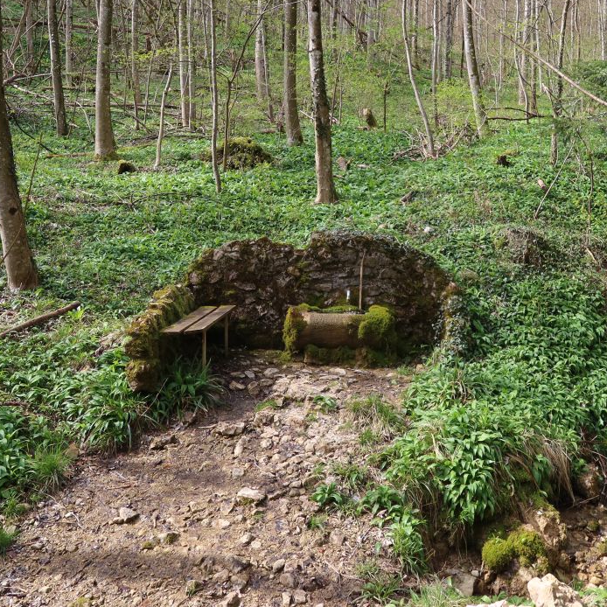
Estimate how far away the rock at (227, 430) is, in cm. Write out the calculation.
Endpoints: (212, 430), (245, 429)
Actual size ≈ 32.7 cm
Size in the image = √((245 − 212)² + (430 − 429)²) = 33 px
Focal length ≈ 600 px
Distance from the camera = focal length × actual size ÷ size in the image = 600 × 32.7 ÷ 33 = 594.5 cm
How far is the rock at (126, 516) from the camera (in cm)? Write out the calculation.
Endpoints: (109, 521), (138, 518)
Actual size ≈ 23.7 cm
Size in the image = √((138 − 109)² + (521 − 518)²) = 29 px
Distance from the camera = focal length × actual size ÷ size in the image = 600 × 23.7 ÷ 29 = 490.3 cm
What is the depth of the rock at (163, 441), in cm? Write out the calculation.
Endpoints: (149, 447), (178, 438)
Actual size ≈ 29.5 cm
Size in the image = √((178 − 149)² + (447 − 438)²) = 30 px
Distance from the camera = focal length × actual size ÷ size in the image = 600 × 29.5 ÷ 30 = 590.0 cm
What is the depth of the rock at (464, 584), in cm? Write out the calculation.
Endpoints: (464, 572), (464, 597)
Actual size ≈ 19.6 cm
Size in the image = 597 − 572 = 25 px
Distance from the camera = focal length × actual size ÷ size in the image = 600 × 19.6 ÷ 25 = 470.4 cm
